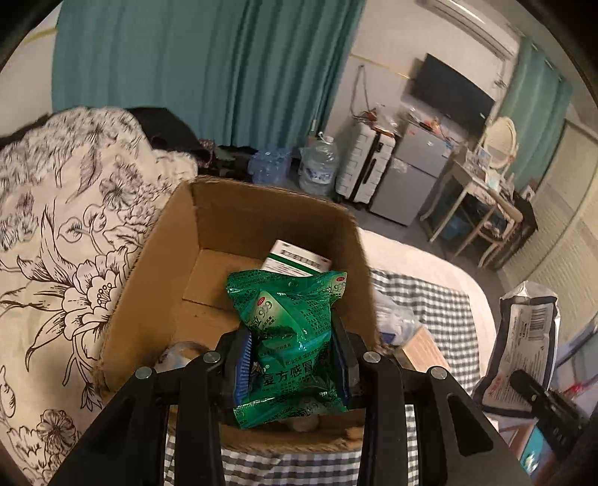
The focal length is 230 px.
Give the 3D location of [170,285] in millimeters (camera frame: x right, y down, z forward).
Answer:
(-147, 35, 256)

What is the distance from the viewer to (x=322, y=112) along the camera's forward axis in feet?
5.37

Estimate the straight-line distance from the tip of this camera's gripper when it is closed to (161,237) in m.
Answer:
0.17

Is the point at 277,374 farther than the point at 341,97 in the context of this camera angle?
No

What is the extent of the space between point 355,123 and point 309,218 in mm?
1586

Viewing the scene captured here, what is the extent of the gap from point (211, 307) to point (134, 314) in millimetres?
147

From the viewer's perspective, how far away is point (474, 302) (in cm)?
43.7

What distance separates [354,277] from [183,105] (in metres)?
1.63

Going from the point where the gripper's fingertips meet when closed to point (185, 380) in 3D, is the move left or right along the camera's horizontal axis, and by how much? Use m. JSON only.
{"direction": "left", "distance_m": 0.034}

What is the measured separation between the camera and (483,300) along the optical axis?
45.2 cm

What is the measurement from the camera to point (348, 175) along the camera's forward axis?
60.63 inches

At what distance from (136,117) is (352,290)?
591mm

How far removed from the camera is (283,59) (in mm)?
1361

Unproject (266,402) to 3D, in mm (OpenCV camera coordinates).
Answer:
(-10, 62, 84)

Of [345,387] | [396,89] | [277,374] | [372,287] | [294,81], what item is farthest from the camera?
[294,81]

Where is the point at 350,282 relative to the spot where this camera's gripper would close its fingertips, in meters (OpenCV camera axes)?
(0.067, -0.006, 0.121)

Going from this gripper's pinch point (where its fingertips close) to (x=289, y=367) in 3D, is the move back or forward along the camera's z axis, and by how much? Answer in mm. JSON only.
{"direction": "back", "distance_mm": 42}

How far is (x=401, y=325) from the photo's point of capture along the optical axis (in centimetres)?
31.1

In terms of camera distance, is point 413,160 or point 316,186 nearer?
point 413,160

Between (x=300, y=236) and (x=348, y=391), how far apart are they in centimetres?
26.7

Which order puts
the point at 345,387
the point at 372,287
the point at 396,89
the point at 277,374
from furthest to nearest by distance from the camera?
the point at 396,89
the point at 372,287
the point at 277,374
the point at 345,387

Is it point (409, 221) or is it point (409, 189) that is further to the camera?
point (409, 221)

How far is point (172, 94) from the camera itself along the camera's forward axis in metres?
1.02

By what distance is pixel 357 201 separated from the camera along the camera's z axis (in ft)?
5.50

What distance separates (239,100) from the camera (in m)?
1.64

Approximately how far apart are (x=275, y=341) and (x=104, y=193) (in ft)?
1.02

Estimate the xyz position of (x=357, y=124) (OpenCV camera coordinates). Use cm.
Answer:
(47.3, -92.8, 138.1)
